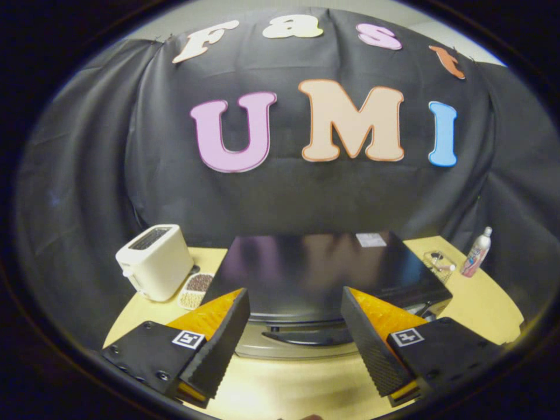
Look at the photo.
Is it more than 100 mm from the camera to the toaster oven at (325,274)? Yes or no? Yes.
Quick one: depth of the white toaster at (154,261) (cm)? Around 36.0 cm.
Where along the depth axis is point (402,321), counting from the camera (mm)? Around 71 mm.
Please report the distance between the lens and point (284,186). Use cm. Around 61.0 cm.
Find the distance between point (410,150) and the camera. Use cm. Around 51.3 cm.
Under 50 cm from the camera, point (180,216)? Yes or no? No.
